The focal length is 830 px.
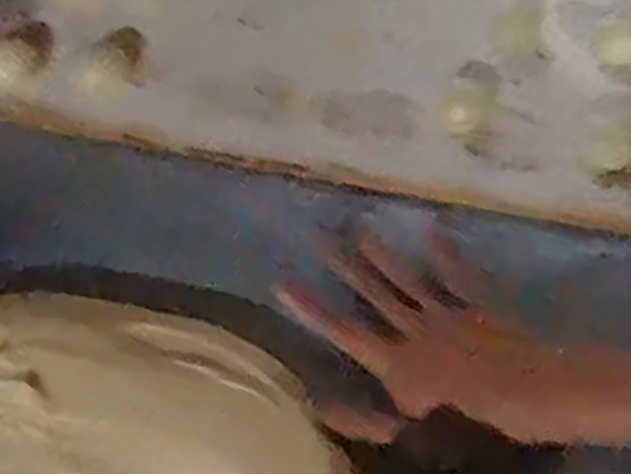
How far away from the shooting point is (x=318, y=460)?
1.599 ft

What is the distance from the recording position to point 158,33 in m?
0.689

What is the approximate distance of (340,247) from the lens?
1.914 ft

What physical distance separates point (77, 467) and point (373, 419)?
6.77 inches

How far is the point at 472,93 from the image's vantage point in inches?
25.13

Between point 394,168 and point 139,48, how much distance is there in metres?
0.241

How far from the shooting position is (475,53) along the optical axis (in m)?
0.663

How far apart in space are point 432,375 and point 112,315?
213 millimetres

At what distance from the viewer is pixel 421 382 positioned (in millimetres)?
504

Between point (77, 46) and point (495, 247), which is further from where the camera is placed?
point (77, 46)

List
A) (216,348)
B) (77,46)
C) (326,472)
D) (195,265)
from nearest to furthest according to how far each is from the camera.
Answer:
(326,472), (216,348), (195,265), (77,46)

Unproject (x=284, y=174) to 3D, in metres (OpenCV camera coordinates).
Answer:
(-0.024, -0.047, 0.625)

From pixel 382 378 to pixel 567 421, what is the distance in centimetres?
10.9

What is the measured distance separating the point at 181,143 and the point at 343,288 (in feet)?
0.611

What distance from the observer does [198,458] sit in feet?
1.600

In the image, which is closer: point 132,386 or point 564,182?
point 132,386

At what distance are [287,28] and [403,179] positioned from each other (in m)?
0.181

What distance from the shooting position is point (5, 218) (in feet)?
2.147

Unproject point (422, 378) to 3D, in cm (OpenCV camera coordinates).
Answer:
(6.4, 8.4, 50.5)

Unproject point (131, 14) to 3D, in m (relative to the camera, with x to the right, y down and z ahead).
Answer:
(-0.157, -0.190, 0.700)

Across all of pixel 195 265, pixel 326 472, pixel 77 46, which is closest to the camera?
pixel 326 472

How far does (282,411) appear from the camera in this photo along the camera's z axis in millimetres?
504

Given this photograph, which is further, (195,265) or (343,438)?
(195,265)
